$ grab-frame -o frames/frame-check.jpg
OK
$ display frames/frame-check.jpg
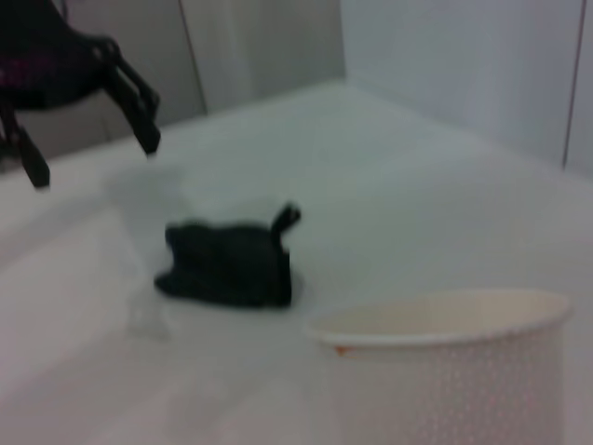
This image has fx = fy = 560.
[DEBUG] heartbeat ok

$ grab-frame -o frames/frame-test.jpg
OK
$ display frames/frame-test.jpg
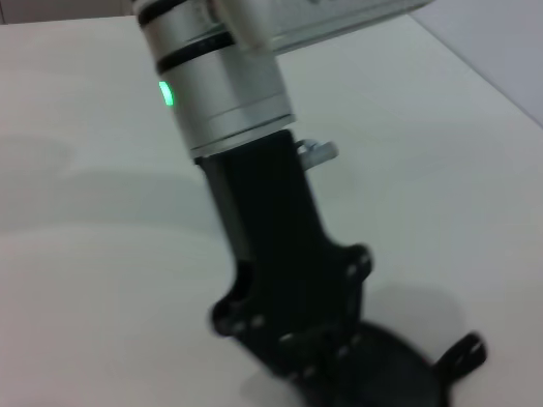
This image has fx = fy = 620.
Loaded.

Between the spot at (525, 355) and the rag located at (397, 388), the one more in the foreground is the rag located at (397, 388).
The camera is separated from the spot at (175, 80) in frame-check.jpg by 53.2 inches.
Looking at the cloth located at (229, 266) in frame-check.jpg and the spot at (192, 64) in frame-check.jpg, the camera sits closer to the cloth located at (229, 266) in frame-check.jpg.
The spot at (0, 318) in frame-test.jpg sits 15.2 inches from the camera.
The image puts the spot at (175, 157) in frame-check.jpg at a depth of 24.7 inches.
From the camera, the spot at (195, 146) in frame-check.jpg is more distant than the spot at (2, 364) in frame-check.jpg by 10.2 inches.
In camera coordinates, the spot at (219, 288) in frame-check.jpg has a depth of 16.3 inches.
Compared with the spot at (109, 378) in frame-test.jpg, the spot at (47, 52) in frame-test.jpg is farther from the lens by 11.4 inches.
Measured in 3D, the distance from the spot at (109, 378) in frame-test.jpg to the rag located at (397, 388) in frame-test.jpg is 6.4 inches.
